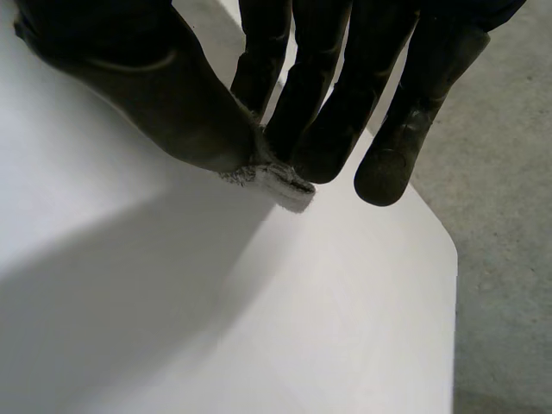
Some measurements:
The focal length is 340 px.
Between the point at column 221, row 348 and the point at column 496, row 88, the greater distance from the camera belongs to the point at column 496, row 88.
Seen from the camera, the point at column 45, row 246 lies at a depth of 0.170 metres.
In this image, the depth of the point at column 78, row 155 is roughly 0.210 metres.
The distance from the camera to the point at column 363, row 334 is 0.309 metres.
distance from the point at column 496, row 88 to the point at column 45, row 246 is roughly 0.656 metres
